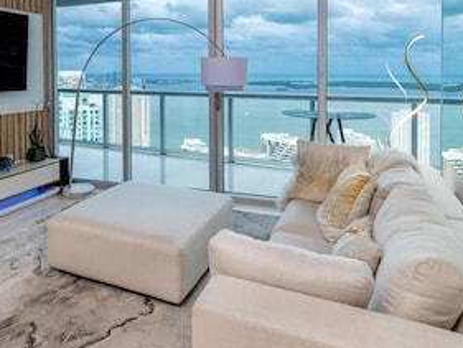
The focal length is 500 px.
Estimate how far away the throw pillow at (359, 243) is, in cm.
209.0
